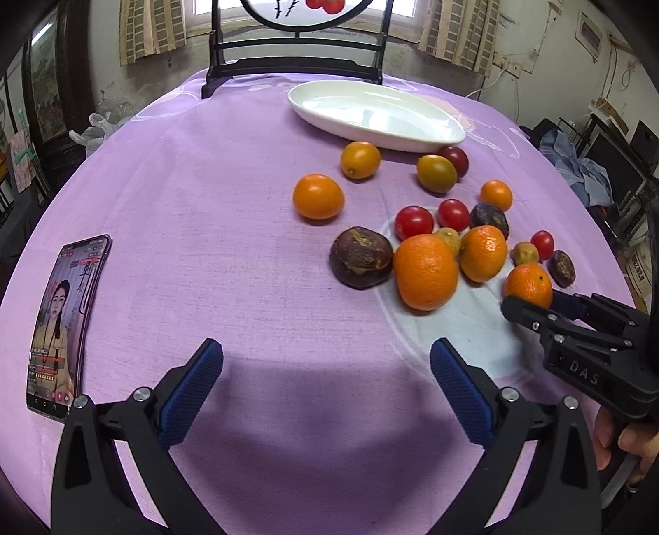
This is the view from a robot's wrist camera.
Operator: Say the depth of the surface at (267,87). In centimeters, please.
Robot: Roughly 37.2cm from the viewpoint.
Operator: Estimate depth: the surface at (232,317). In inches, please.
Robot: About 5.5in from the camera.
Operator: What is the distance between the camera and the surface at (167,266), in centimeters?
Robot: It's roughly 15.4cm from the lens.
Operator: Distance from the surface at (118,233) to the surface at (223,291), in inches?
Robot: Around 5.0in, point to point.
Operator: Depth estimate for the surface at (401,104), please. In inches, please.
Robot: Maybe 14.2in.
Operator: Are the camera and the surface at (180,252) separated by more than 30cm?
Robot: no
